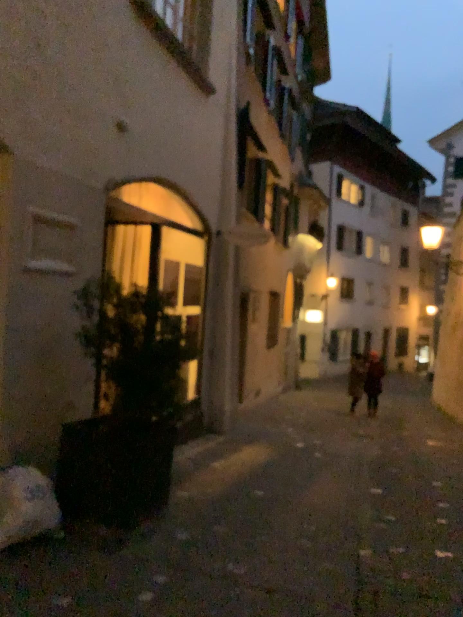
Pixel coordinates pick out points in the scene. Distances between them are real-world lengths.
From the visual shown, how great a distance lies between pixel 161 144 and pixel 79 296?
1.84 m

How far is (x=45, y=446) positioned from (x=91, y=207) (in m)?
1.76

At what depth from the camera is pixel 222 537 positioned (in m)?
3.36

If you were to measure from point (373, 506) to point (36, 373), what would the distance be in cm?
290

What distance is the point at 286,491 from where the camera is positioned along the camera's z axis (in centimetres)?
448

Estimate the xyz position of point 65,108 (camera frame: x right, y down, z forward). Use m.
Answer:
(-1.12, -1.30, 3.52)

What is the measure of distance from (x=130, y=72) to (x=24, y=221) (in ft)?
6.11

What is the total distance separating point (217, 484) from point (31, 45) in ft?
11.5

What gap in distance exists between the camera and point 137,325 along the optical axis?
355 cm

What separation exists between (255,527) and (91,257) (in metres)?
2.29

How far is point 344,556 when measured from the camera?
3.29m

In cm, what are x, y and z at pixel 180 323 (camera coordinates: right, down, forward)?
(-37, 16, 389)

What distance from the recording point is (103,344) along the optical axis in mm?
3586

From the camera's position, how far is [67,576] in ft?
8.81

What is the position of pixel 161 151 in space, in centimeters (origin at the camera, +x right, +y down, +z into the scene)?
(-64, -139, 485)

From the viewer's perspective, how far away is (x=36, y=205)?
3297 mm

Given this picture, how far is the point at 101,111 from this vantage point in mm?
3969

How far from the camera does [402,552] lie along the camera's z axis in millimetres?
3416
